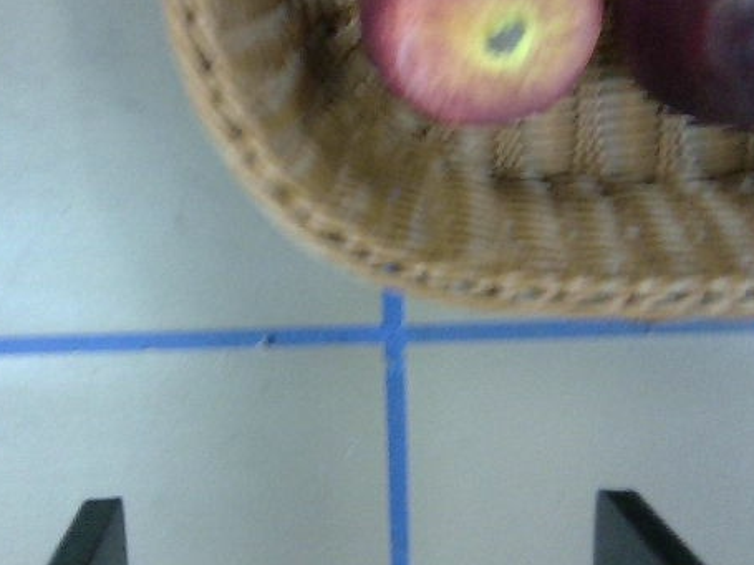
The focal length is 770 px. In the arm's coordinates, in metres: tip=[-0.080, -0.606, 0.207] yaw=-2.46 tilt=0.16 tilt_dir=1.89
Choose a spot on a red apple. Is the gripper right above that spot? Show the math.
Red apple: pixel (481, 2)
Where the gripper would land: (349, 253)
Offset right in the picture: about 0.041 m
Offset up in the picture: about 0.105 m
Picture right, in the arm's axes = (cos(yaw), sin(yaw)) = (cos(-2.46), sin(-2.46)) = (-0.777, -0.630)
Picture up, in the arm's axes = (-sin(yaw), cos(yaw)) = (0.630, -0.777)
Move = offset right * picture right + offset up * picture up = 0.041 * (-0.777, -0.630) + 0.105 * (0.630, -0.777) = (0.034, -0.107) m
Target = tip + move = (-0.080, -0.606) + (0.034, -0.107) = (-0.046, -0.713) m
Distance to move = sqrt(0.034^2 + (-0.107)^2) = 0.112 m
Lined up (within 0.02 m)? 0.112 >= 0.02, so no
